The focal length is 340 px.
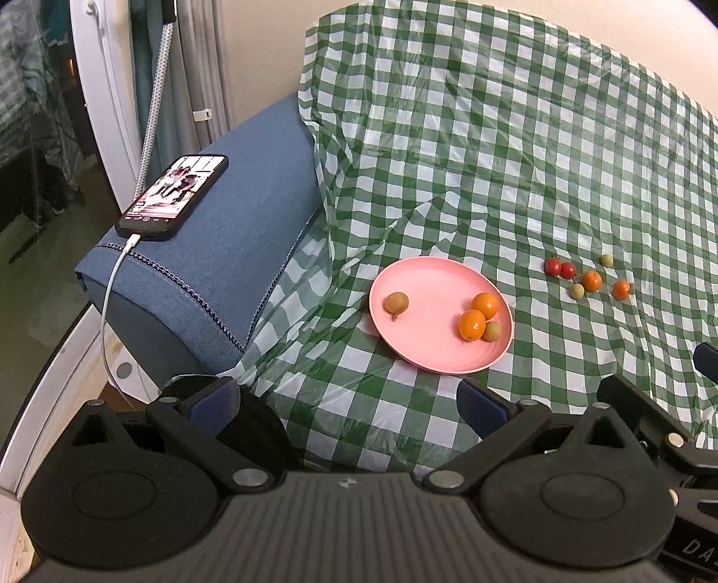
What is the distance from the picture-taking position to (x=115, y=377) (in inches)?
31.58

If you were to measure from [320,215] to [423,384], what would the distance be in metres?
0.319

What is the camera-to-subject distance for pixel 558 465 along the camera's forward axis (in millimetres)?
56

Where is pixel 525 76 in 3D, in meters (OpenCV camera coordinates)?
(0.385, -0.490, 0.535)

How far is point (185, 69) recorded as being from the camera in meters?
0.614

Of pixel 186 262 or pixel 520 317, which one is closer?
pixel 186 262

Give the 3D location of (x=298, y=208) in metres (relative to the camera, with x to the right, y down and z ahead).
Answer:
(-0.072, -0.128, 0.456)

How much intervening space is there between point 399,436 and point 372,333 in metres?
0.134

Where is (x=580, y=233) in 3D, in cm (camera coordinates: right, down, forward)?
(48.4, -13.9, 57.0)

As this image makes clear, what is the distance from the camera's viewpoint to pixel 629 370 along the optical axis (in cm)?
37.7

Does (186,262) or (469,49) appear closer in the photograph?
(186,262)

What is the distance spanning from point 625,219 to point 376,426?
0.706 meters

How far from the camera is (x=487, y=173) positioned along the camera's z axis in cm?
62.3

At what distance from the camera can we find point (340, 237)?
526mm

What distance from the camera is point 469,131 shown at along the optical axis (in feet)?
1.992

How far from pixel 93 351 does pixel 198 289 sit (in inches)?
37.22

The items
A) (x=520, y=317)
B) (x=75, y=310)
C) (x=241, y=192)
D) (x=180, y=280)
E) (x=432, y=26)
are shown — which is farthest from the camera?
(x=75, y=310)

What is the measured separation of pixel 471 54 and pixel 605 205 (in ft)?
1.453

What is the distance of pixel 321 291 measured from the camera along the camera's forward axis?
1.436 ft

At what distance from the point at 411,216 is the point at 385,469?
1.357ft

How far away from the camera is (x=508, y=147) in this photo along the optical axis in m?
0.595

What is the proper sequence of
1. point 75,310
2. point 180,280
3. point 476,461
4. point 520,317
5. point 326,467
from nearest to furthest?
point 476,461 → point 180,280 → point 326,467 → point 520,317 → point 75,310

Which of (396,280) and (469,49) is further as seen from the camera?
(469,49)
